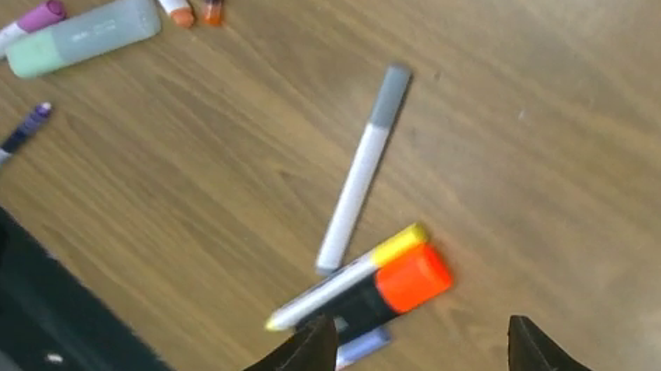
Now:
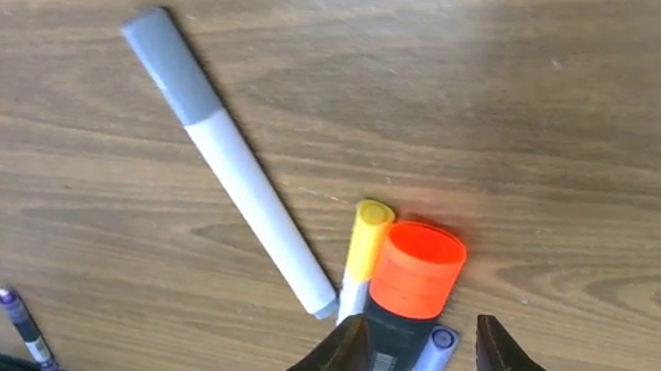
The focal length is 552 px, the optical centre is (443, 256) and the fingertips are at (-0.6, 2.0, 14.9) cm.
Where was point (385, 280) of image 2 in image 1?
[391, 273]
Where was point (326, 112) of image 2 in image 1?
[433, 163]
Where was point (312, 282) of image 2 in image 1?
[333, 251]
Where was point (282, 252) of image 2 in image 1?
[337, 224]
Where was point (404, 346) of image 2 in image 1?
[363, 321]
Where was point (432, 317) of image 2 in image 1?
[400, 310]
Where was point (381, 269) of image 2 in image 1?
[396, 265]
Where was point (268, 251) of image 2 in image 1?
[330, 218]
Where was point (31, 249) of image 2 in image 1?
[122, 99]
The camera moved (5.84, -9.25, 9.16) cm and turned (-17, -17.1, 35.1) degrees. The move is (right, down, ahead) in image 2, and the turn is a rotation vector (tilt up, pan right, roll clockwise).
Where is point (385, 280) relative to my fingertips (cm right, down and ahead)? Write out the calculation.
In image 1: (391, 273)
Lens distortion: small
Corrected for the turn = (391, 273) rotated by (17, 17.1, -35.1) degrees = (518, 91)
Shift in y = 91 - 280 = -189 px
Pixels from centre = 91 - 256 = -165 px
Depth = (focal length * move down - pixels from centre * move ahead) / shift = (552 * (-9.25) - (-165) * 9.16) / (-189) = (-5106 - (-1511.4)) / (-189) = -3594.6 / (-189) = 19.0 cm
Right of the camera = (x - centre x) * depth / focal length = (385 - 443) * 19.0 / 552 = -2.0 cm
Down from the camera = (y - centre y) * depth / focal length = (280 - 256) * 19.0 / 552 = 0.8 cm
Offset = (right, down, depth) - fingertips = (-2.0, 0.8, 19.0) - (-0.6, 2.0, 14.9) = (-1.4, -1.2, 4.1) cm
Between the fingers? no
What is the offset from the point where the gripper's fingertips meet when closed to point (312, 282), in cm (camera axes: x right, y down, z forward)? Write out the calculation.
In image 1: (333, 251)
Lens distortion: small
Corrected for the turn = (333, 251) rotated by (17, 17.1, -35.1) degrees = (457, 109)
Shift in y = 109 - 282 = -173 px
Pixels from centre = 109 - 256 = -147 px
Depth = (focal length * move down - pixels from centre * move ahead) / shift = (552 * (-9.25) - (-147) * 9.16) / (-173) = (-5106 - (-1346.52)) / (-173) = -3759.48 / (-173) = 21.7 cm
Right of the camera = (x - centre x) * depth / focal length = (312 - 443) * 21.7 / 552 = -5.1 cm
Down from the camera = (y - centre y) * depth / focal length = (282 - 256) * 21.7 / 552 = 1.0 cm
Offset = (right, down, depth) - fingertips = (-5.1, 1.0, 21.7) - (-0.6, 2.0, 14.9) = (-4.5, -1.0, 6.8) cm
Between the fingers? no
